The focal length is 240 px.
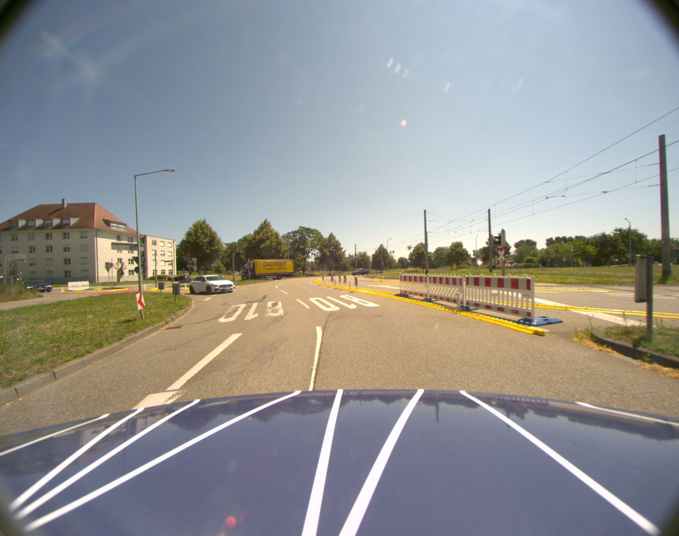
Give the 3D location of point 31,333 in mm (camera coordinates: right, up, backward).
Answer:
(-8732, -1779, -6731)

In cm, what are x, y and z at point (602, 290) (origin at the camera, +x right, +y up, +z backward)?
(1191, -88, -1086)

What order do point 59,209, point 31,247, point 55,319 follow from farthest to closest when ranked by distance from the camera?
point 59,209, point 31,247, point 55,319

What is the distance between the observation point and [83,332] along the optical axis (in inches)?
261

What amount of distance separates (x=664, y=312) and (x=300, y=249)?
6306 cm

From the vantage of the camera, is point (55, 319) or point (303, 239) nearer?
point (55, 319)

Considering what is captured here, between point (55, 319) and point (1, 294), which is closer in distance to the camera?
point (55, 319)

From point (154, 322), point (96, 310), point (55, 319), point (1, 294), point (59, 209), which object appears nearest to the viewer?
point (154, 322)

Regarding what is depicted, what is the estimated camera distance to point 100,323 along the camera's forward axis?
25.6 feet

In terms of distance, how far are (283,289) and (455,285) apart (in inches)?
536

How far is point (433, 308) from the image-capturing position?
8.00 meters

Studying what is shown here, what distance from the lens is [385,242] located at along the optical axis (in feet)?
228

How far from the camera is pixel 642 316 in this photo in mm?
6181

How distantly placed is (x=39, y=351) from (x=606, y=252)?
109662 millimetres

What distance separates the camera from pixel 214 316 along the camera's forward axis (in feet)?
30.1

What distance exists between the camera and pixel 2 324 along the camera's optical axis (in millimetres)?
8662

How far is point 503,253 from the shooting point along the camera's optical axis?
66.8 meters

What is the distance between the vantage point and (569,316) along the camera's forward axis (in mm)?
6367

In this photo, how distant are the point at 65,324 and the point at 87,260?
62.4m

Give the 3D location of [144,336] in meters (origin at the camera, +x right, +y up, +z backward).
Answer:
(-5.06, -1.70, -6.13)

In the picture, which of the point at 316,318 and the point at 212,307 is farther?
the point at 212,307

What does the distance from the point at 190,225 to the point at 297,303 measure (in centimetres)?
4381

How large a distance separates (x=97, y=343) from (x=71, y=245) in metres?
69.9
